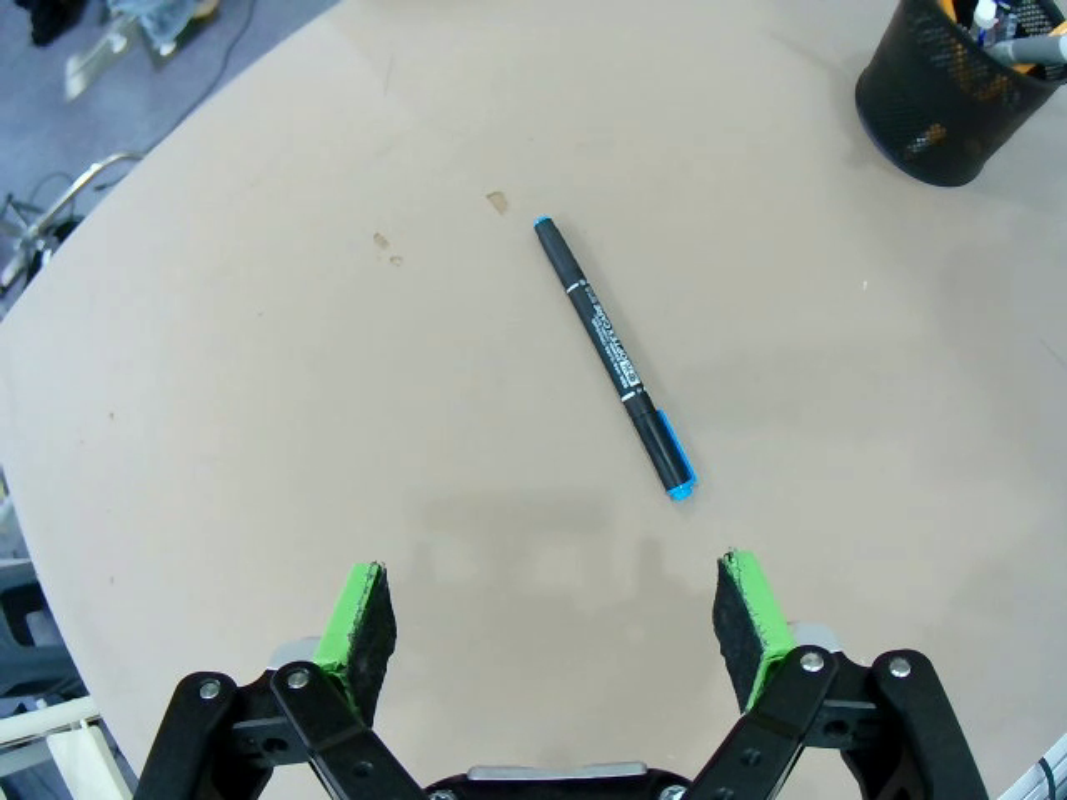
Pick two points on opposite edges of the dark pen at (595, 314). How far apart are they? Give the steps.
True size ≈ 13.1 cm
Edge pixels: (546, 217), (687, 495)
Size in pixels = √((687 - 546)² + (495 - 217)²) = 312 px
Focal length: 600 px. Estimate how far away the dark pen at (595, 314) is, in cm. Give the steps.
Distance = focal length × true size / size in pixels = 600 × 13.1 / 312 = 25.2 cm
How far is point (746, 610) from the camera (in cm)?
11.4
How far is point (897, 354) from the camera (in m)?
0.232
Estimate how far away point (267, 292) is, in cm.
27.8
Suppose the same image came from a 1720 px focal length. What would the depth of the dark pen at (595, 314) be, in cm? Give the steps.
Distance = focal length × true size / size in pixels = 1720 × 13.1 / 312 = 72.2 cm
